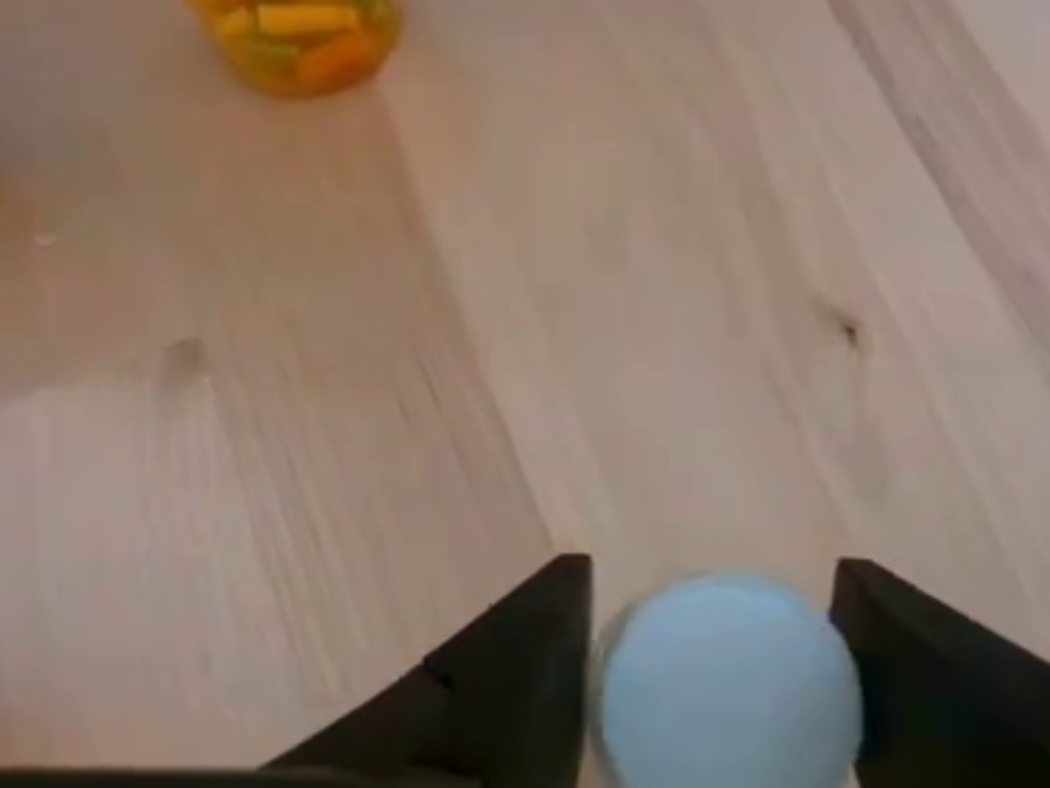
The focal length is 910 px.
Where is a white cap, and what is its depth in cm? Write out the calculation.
Position in the image: (730, 705)
Endpoints: (605, 742), (857, 679)
Apparent size = sqrt((857 - 605)**2 + (742 - 679)**2) = 260 px
Physical size ~ 2.6 cm
Depth = focal length * physical size / apparent size = 910 * 2.6 / 260 = 9.1 cm
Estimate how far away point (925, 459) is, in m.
0.159
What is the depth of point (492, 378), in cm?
16.6
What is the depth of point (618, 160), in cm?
18.0
